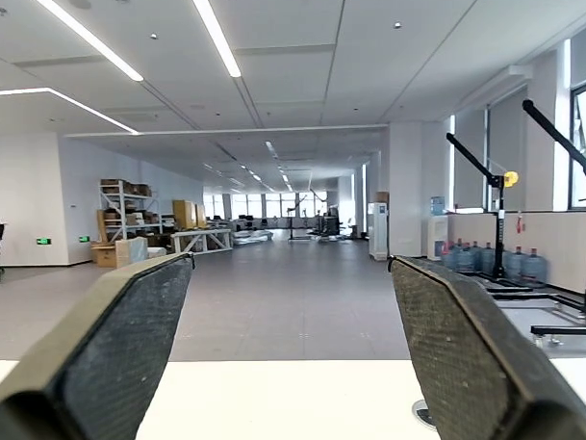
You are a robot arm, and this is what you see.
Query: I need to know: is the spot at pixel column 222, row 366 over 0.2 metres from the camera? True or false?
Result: true
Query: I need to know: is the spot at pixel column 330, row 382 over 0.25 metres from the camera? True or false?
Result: true
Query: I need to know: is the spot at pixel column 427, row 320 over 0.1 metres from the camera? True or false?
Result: false
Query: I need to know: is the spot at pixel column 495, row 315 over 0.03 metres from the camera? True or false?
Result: true
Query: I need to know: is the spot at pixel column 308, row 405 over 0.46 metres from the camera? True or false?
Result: false
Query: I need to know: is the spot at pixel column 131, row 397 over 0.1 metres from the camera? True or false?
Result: false
